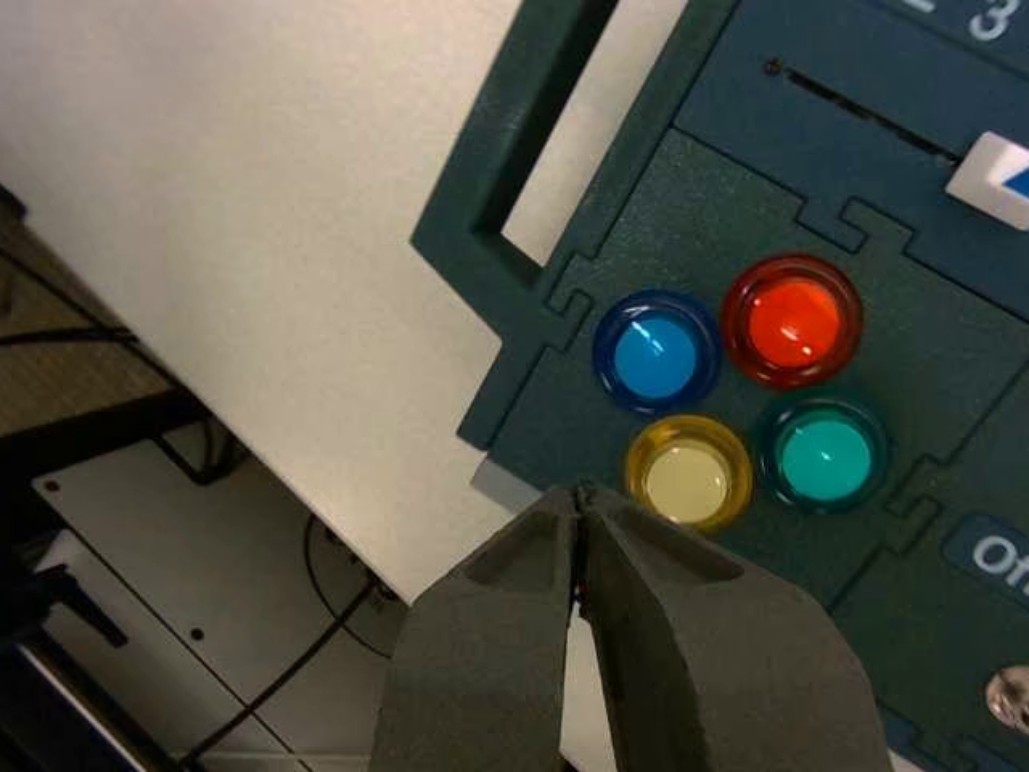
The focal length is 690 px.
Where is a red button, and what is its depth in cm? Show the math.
Position in the image: (795, 319)
Opposite edges: (722, 337), (860, 306)
Size in the image = √((860 − 722)² + (337 − 306)²) = 141 px
True size ≈ 3.2 cm
Depth = focal length × true size / size in the image = 690 × 3.2 / 141 = 15.7 cm
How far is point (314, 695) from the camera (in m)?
0.48
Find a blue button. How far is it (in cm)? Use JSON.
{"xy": [655, 353], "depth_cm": 16.9}
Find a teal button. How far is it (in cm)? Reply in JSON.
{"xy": [825, 455], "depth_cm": 16.2}
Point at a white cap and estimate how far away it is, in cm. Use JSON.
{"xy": [1010, 179], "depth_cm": 13.6}
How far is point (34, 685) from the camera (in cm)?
34.7
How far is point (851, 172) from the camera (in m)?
0.16
